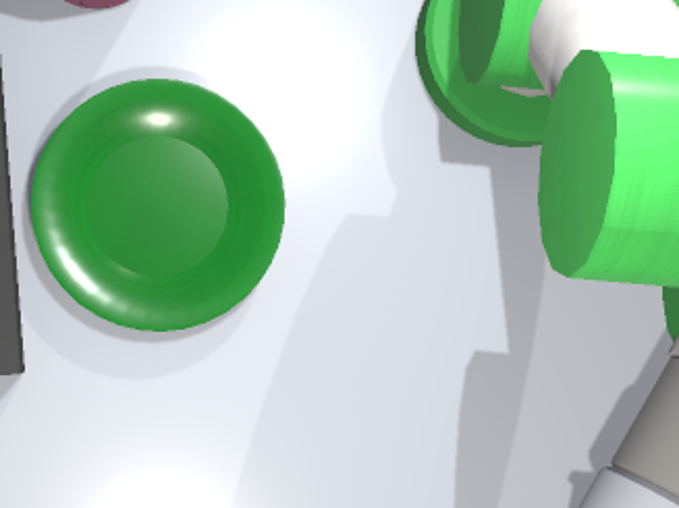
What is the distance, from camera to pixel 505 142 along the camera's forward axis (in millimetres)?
949

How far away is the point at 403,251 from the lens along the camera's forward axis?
952mm

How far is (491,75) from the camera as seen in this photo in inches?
32.77

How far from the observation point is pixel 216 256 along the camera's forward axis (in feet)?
3.035

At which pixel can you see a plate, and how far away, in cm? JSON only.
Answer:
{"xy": [158, 204], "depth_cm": 92.3}

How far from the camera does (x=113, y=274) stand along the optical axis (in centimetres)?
91.1

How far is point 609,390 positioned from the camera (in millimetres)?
970

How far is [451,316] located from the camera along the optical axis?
3.134 ft
